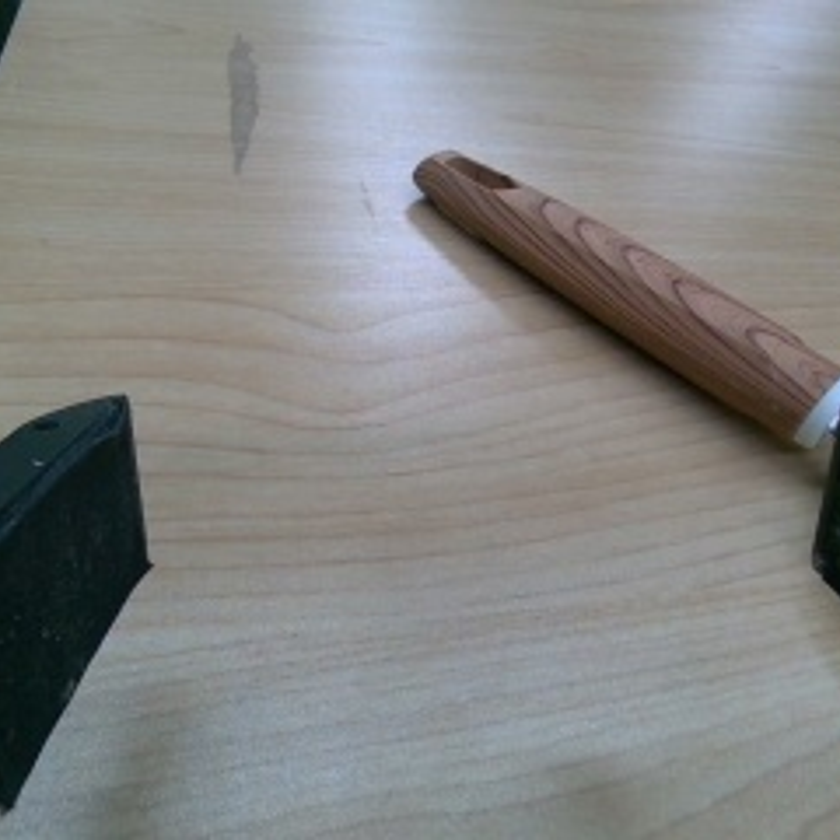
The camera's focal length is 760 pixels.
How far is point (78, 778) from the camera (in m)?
0.10
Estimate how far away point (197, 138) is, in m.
0.22
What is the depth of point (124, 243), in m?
0.18
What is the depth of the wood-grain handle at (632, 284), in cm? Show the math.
Real size ≈ 1.9 cm
Endpoints: (608, 322), (654, 252)
Size in the image = √((654 - 608)² + (322 - 252)²) = 84 px
Depth = focal length × real size / size in the image = 760 × 1.9 / 84 = 17.2 cm
